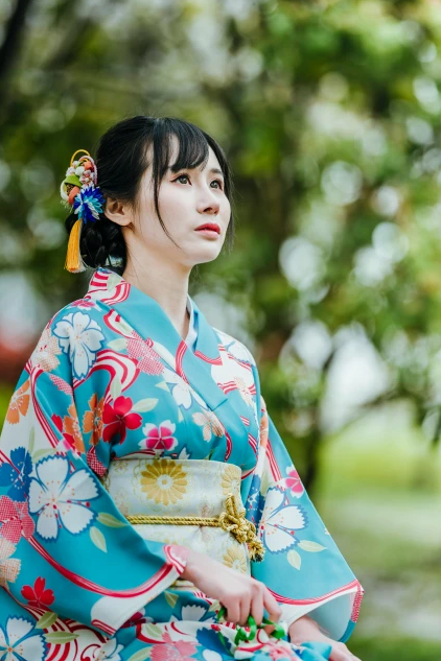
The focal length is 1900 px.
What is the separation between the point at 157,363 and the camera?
11.2 feet

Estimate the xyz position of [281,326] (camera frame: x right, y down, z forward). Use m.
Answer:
(0.38, -0.03, 11.81)

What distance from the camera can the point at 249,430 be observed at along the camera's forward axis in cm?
358

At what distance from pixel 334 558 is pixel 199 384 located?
49 cm

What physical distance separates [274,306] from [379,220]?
2.55 ft

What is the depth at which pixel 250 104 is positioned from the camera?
1068cm

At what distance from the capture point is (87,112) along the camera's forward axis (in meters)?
11.9

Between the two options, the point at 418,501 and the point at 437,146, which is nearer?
the point at 437,146

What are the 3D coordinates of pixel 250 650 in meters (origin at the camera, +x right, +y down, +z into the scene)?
(0.05, 0.52, 3.09)

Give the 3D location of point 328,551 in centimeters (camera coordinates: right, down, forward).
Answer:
(21, 43, 372)

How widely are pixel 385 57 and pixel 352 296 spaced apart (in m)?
1.56

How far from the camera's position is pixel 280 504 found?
3.81m

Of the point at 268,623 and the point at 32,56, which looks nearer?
the point at 268,623

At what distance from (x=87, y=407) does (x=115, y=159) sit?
26.7 inches

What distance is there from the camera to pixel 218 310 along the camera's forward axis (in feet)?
44.2

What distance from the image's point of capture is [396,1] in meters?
9.74

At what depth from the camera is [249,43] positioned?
34.9 feet

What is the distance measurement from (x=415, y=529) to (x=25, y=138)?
11.8m

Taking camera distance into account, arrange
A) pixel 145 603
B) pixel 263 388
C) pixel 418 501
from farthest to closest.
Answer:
pixel 418 501
pixel 263 388
pixel 145 603

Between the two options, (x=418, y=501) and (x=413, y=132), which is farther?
(x=418, y=501)

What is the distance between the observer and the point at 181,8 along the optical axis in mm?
14572

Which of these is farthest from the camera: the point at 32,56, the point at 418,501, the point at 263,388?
the point at 418,501

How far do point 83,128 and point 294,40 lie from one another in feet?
10.6
